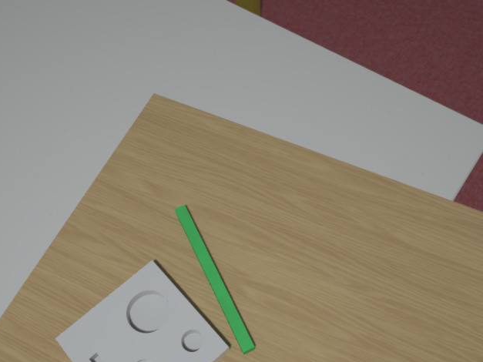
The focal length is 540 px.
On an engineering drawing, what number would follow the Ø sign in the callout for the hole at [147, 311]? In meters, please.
0.05
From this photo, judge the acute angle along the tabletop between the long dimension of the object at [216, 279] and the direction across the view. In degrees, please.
64
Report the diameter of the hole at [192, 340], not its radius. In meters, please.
0.02
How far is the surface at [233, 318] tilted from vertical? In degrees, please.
90
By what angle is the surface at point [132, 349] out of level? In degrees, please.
0
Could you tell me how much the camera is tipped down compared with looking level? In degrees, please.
60
